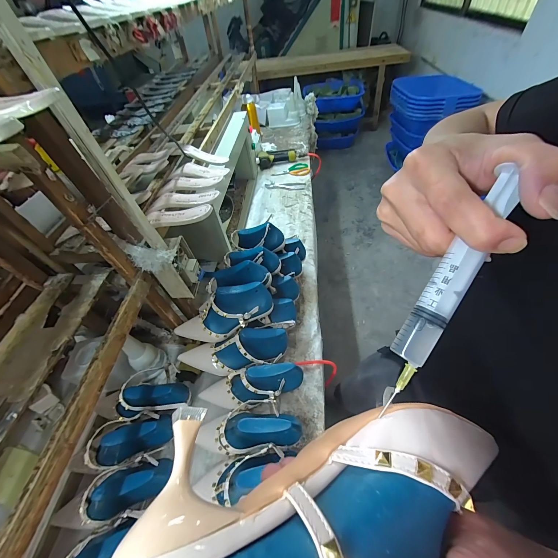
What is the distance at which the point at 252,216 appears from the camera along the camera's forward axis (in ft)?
3.495

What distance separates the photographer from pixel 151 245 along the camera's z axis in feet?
1.749

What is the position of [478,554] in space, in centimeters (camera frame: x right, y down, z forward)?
(10.1, 13.9, 13.1)

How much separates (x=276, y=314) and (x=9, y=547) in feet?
1.682

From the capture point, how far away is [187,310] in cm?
71.0

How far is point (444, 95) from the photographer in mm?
1709

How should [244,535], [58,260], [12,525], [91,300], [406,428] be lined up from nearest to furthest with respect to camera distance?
[244,535], [406,428], [12,525], [91,300], [58,260]

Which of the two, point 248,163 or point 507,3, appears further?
point 507,3

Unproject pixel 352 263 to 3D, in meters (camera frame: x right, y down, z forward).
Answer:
(0.479, -0.105, 1.682)

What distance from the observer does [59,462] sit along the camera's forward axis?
0.345 m

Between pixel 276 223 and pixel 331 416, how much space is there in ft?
2.804

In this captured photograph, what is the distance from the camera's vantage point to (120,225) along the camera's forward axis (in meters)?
0.492

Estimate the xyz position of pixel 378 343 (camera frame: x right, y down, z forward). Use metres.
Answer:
(0.515, 0.334, 1.341)

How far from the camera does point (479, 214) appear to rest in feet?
0.466

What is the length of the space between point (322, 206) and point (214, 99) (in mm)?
1128

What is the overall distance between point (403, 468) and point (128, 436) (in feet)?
1.877

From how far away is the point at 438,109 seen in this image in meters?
1.785

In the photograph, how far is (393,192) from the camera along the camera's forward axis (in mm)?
193

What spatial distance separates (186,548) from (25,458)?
0.818 metres

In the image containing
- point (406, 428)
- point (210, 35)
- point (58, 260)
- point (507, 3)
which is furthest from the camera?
point (507, 3)

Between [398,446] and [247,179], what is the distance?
121.5 centimetres

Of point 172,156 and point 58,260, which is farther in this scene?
point 172,156

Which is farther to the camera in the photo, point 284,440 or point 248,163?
point 248,163
